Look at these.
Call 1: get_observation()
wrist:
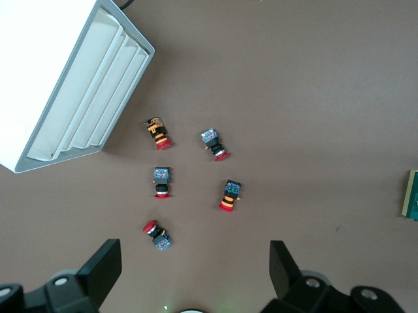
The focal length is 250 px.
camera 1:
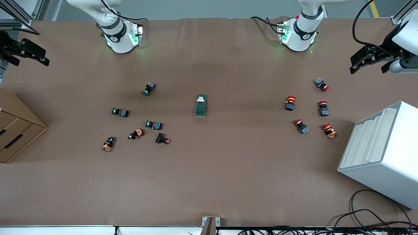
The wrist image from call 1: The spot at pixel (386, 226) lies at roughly 66.6 cm from the camera.
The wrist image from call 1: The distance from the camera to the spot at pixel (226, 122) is 63.1 cm.
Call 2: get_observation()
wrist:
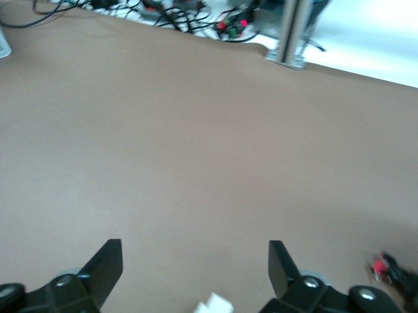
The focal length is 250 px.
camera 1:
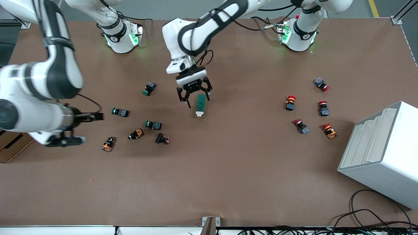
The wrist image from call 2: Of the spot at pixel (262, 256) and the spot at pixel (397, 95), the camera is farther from the spot at pixel (397, 95).
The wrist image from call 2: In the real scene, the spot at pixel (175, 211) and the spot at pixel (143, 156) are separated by 11.6 cm, point to point.
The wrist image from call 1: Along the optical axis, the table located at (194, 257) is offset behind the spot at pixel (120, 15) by 30.2 cm.
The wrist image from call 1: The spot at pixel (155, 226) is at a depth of 67.0 cm.
